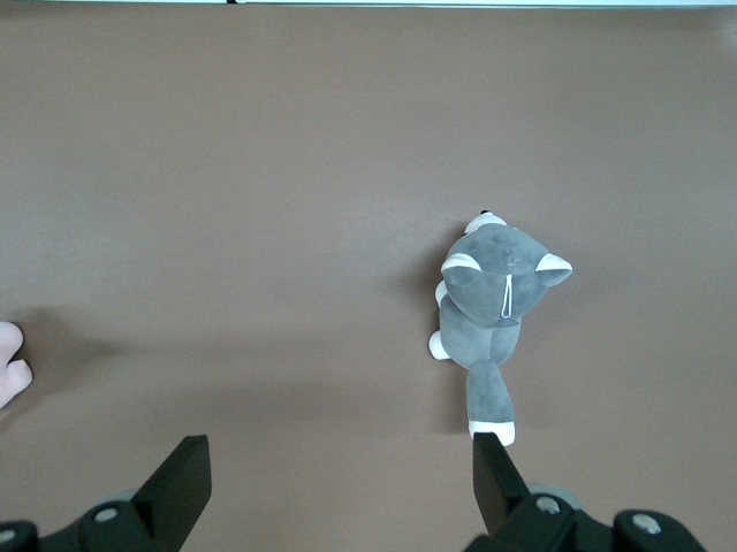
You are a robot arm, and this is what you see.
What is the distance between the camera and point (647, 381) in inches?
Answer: 24.9 inches.
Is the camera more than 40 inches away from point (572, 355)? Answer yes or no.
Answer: No.
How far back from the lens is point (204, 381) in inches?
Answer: 23.8 inches.
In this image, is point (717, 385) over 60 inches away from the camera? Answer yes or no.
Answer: No.
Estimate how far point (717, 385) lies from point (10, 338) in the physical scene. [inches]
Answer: 38.2 inches.
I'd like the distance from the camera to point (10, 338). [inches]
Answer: 22.4 inches.
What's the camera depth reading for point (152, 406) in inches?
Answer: 23.7 inches.
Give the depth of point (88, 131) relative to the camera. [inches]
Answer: 23.4 inches.
